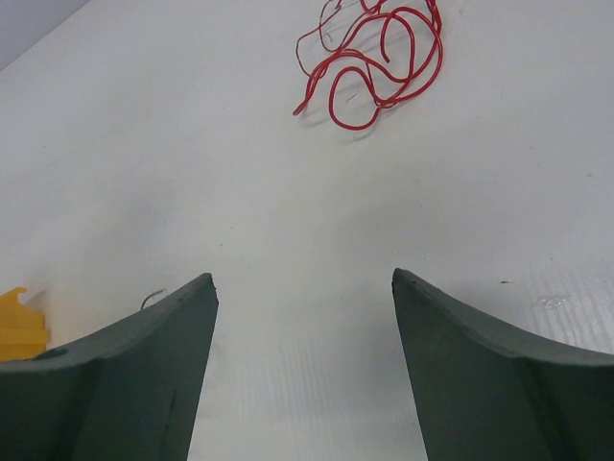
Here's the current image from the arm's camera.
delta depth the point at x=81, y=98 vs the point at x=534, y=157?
Roughly 10 inches.

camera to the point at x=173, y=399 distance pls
Roughly 4 inches.

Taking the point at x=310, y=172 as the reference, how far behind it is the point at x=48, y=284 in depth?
Roughly 5 inches.

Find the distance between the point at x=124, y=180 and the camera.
Roughly 16 inches.

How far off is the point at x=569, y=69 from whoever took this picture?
Roughly 9 inches.

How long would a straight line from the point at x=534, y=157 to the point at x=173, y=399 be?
Roughly 9 inches.

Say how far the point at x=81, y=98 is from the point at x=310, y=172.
Roughly 15 inches.

